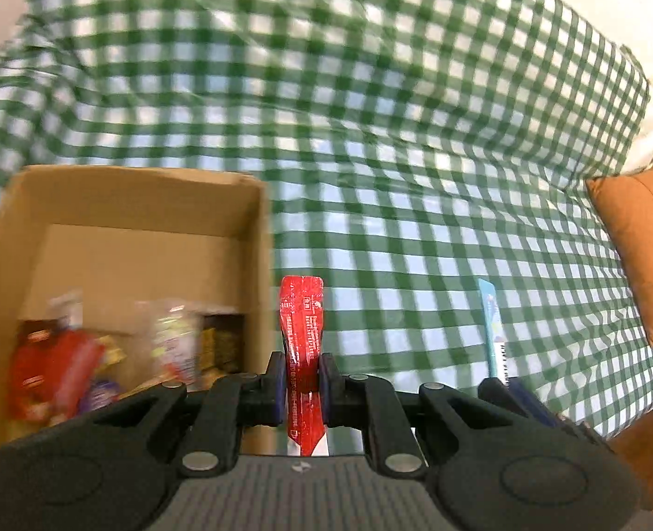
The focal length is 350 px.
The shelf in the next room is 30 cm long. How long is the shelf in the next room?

The shelf in the next room is 30 cm long.

Is the spot at column 264, row 265 out past 67 centimetres from the camera?

no

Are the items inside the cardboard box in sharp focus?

No, the items inside the box look blurry.

Q: distance between the open cardboard box near column 127, row 208 and the spot at column 264, row 265? Give it in centimeters. Tell me briefly.

About 18.4 centimetres apart.

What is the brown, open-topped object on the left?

It is a cardboard box.

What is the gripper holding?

A slim red packet

